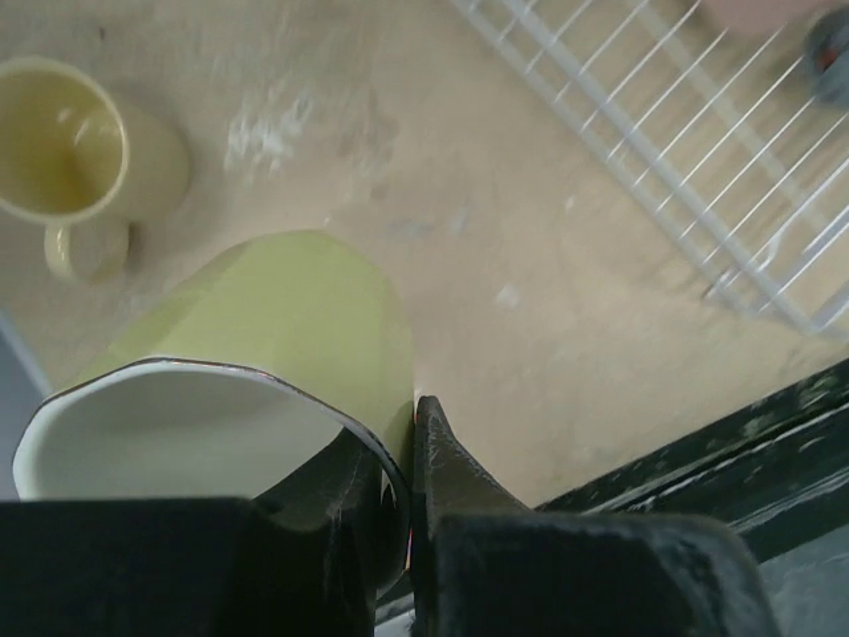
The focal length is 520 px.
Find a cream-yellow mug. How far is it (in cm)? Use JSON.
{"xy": [93, 166], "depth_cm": 34.8}
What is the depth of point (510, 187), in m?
0.389
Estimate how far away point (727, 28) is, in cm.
34.2
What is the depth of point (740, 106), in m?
0.397
